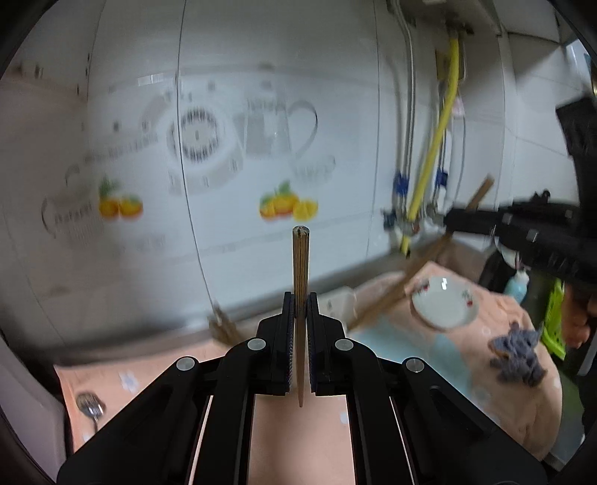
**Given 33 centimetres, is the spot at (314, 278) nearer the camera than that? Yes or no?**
No

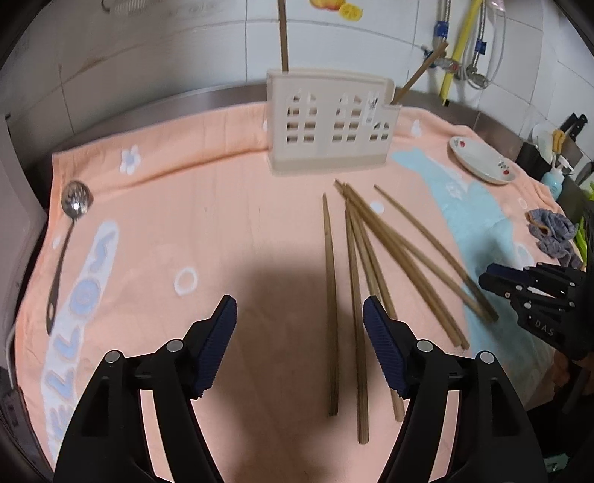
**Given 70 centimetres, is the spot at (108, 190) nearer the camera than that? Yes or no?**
Yes

